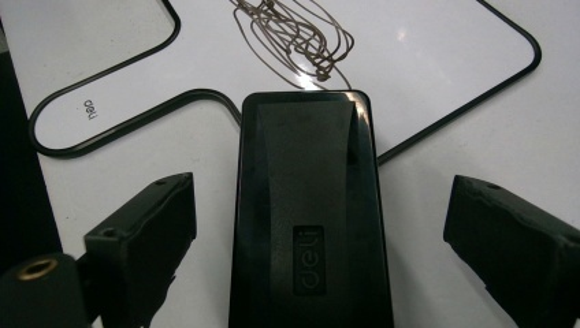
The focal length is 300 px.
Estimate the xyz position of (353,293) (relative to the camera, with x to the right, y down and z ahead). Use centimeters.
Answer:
(1.9, 3.8, 8.7)

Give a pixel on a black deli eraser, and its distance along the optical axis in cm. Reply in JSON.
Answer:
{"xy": [308, 205], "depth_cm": 9.8}

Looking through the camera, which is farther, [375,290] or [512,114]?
[512,114]

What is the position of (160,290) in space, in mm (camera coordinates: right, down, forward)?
(-32, 32, 74)

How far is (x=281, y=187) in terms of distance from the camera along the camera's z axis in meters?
0.101

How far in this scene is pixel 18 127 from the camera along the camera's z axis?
0.155 meters

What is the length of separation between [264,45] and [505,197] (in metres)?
0.137

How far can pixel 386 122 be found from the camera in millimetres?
143

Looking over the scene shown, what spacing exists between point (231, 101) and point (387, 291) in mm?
111

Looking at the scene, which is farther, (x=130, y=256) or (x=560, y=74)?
(x=560, y=74)

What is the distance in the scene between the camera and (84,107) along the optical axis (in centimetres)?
15.5

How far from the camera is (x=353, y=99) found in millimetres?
112

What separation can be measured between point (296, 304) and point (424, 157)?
0.297 feet

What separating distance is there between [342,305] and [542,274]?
0.157 ft

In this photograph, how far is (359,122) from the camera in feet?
0.356

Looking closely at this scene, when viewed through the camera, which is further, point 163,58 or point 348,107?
point 163,58

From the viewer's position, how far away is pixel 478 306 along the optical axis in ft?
0.365

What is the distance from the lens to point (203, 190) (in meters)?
0.136
